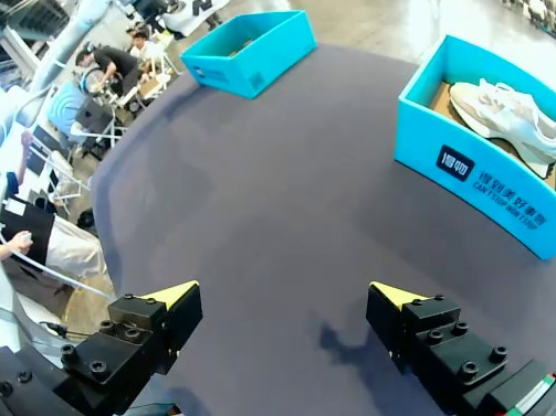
[request] Given 50 cm, is the spot at pixel [411, 116] nearer the camera than that? Format: JSON
[reply] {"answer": true}
[request] Estimate the camera's range to the spot at pixel [206, 119]. In cm, please. Format: JSON
[reply] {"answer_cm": 62.5}
[request] Determine whether the spot at pixel [91, 230] is positioned farther from the camera than the spot at pixel [468, 81]. Format: JSON
[reply] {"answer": true}
[request] Does the spot at pixel [221, 362] sit beyond the 79 cm mark from the camera? Format: JSON
[reply] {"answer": false}
